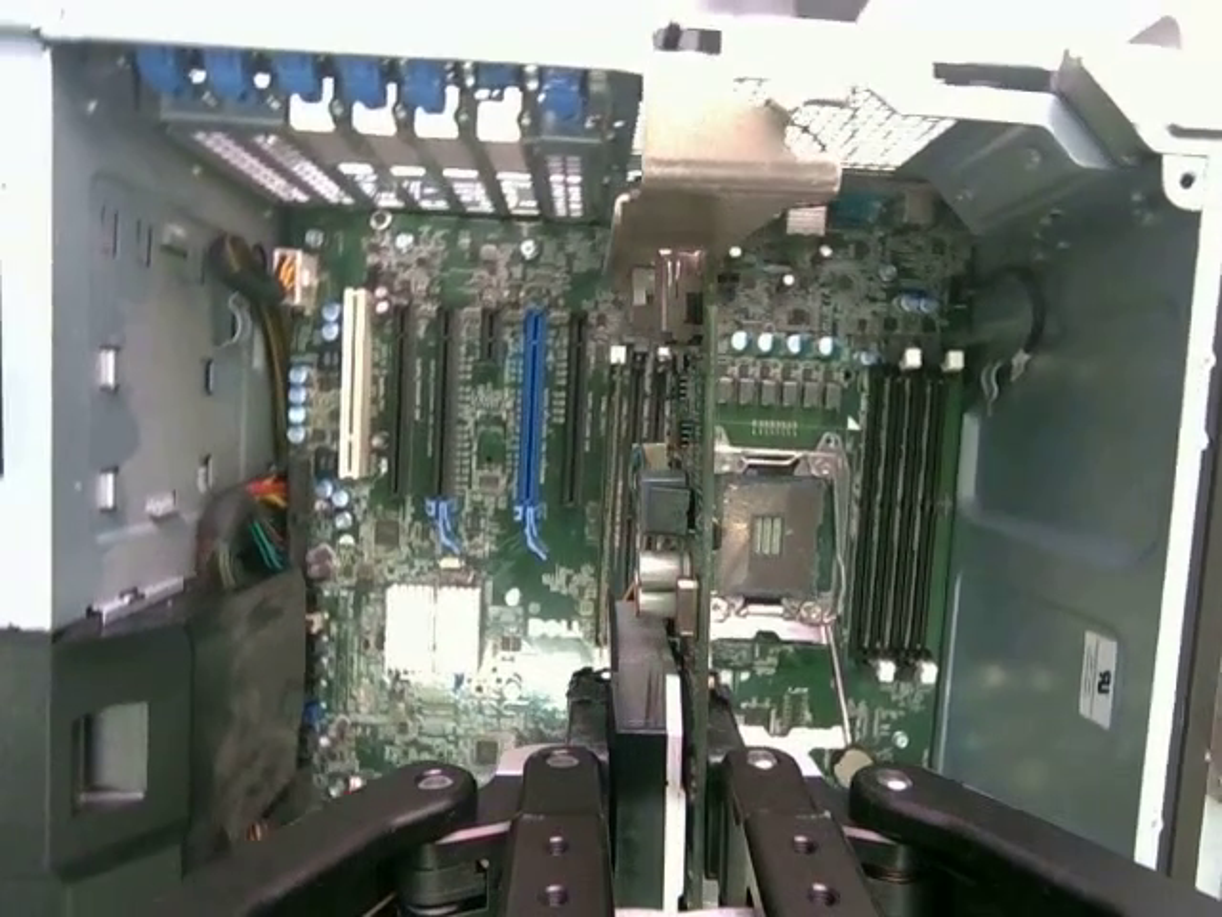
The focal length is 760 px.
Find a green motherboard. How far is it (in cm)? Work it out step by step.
Pixel: (478, 396)
Edges: (313, 503), (951, 490)
Size in the image = sqrt((951 - 313)^2 + (503 - 490)^2) = 638 px
True size ≈ 30.3 cm
Depth = focal length * true size / size in the image = 760 * 30.3 / 638 = 36.1 cm
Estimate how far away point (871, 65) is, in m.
0.204
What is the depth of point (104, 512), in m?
0.234
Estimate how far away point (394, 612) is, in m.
0.352
